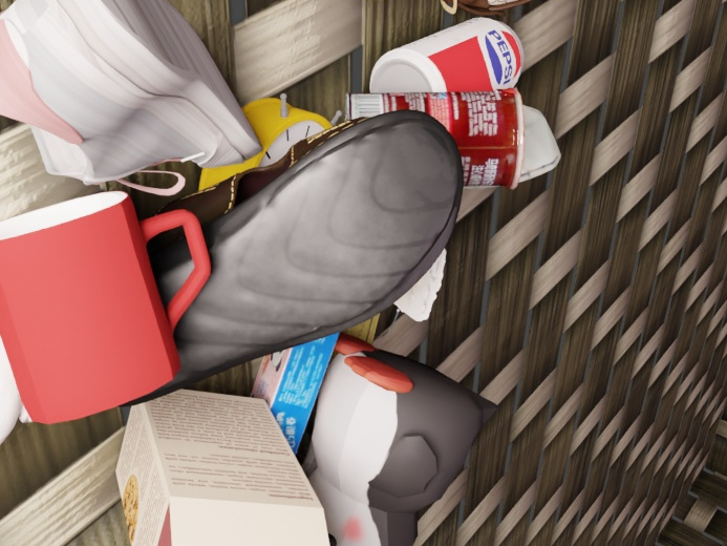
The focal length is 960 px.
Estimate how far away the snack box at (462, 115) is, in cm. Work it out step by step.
Opposite edges: (348, 118), (523, 112)
True size across the view ≈ 12.4 cm
Size in pixels = √((523 − 348)² + (118 − 112)²) = 175 px
Depth = focal length × true size ÷ size in pixels = 960 × 12.4 ÷ 175 = 68.0 cm
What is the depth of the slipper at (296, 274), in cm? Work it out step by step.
Opposite edges: (133, 402), (444, 128)
True size across the view ≈ 24.9 cm
Size in pixels = √((444 − 133)² + (402 − 128)²) = 414 px
Depth = focal length × true size ÷ size in pixels = 960 × 24.9 ÷ 414 = 57.7 cm
